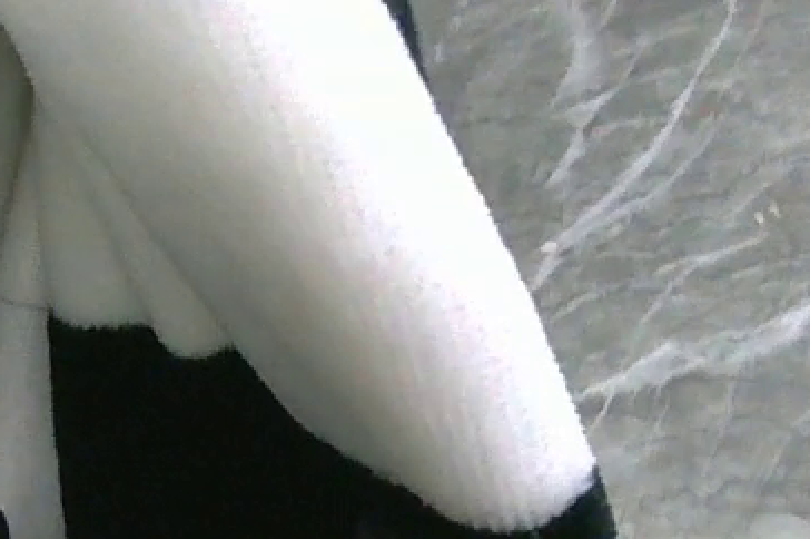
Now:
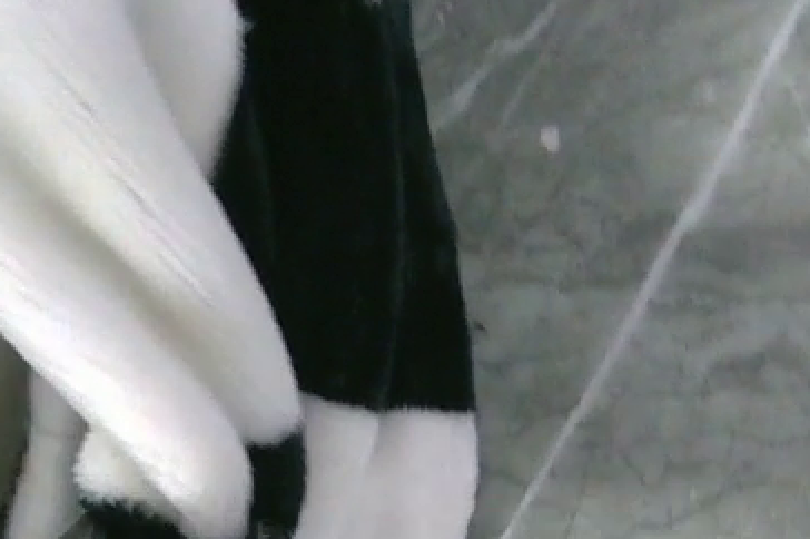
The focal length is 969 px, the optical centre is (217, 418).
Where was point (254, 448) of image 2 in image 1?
moved
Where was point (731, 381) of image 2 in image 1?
out of view
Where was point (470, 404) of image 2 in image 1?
out of view
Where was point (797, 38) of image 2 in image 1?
out of view
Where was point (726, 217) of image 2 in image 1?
out of view
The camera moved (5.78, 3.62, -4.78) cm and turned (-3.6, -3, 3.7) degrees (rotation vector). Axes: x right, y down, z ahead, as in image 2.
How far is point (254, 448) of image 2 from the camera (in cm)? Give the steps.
Match in image 1: it moved, so can't triangulate
Depth ≈ 13.9 cm
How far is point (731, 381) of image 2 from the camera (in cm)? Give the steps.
Match in image 1: out of view, so can't triangulate
Depth ≈ 17.5 cm
